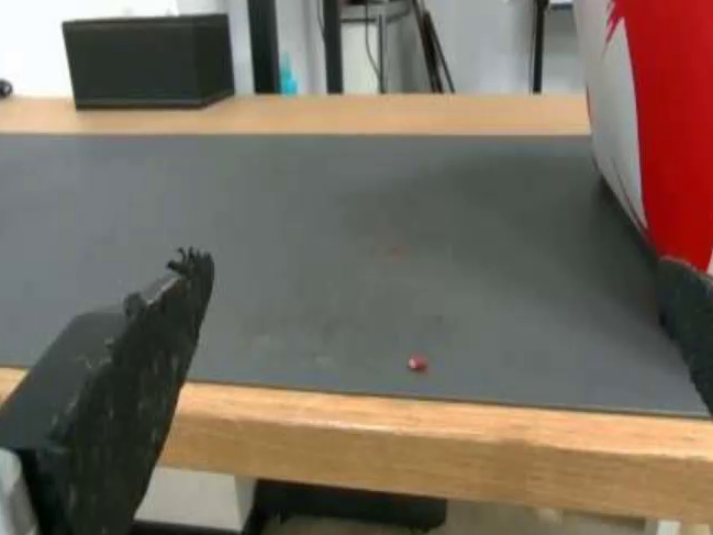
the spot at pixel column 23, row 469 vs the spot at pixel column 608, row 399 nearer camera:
The spot at pixel column 23, row 469
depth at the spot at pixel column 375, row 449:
0.231 metres
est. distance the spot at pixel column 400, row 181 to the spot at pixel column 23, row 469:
0.400 metres
